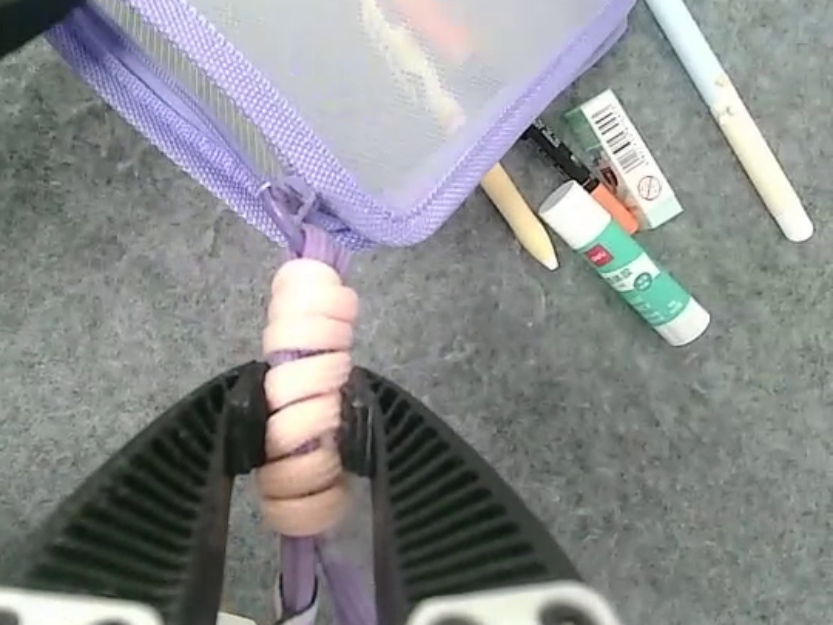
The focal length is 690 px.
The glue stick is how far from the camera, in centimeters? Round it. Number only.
28
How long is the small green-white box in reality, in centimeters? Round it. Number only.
6
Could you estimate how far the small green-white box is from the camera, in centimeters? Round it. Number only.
28
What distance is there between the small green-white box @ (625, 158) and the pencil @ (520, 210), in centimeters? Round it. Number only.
5
